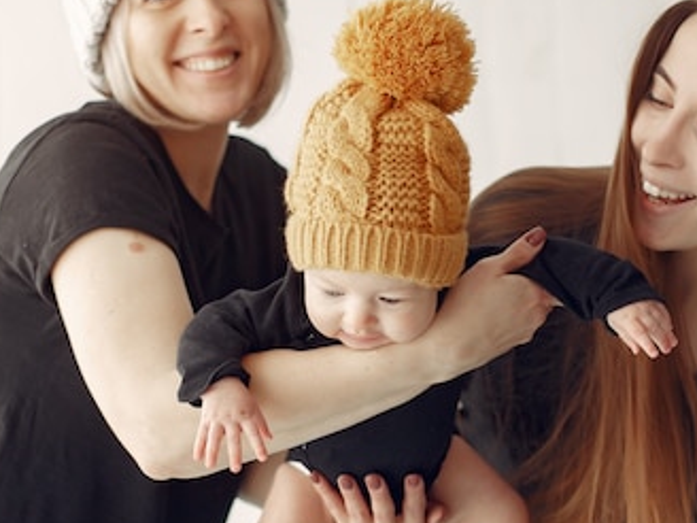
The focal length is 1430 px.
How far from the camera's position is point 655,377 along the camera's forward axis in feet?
4.34

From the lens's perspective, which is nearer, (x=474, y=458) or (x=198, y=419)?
(x=198, y=419)

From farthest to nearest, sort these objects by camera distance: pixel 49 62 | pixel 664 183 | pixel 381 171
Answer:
pixel 49 62 → pixel 664 183 → pixel 381 171

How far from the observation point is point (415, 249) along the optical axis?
99 cm

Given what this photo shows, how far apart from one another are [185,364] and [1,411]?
0.28 metres

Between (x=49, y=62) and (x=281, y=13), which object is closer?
(x=281, y=13)

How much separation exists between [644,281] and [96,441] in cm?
49

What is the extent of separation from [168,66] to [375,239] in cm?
34

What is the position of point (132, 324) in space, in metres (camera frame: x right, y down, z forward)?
(-0.16, 0.05, 1.07)

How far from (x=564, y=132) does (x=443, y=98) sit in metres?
0.75

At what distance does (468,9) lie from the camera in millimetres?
1810

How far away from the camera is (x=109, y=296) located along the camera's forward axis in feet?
3.53

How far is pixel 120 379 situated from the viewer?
3.50 feet

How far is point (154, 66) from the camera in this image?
1226mm

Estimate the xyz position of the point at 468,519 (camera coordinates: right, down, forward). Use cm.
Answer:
(11, 23, 126)

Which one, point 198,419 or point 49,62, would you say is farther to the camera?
point 49,62

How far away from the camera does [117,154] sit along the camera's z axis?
115 centimetres

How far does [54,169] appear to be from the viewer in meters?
1.14

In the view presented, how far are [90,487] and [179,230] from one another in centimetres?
24

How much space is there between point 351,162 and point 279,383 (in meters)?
0.17

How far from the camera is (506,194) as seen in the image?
1.39 metres

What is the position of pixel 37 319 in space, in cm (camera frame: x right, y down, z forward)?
(-26, 5, 121)

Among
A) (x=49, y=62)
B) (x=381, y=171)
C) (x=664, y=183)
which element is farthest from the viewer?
(x=49, y=62)
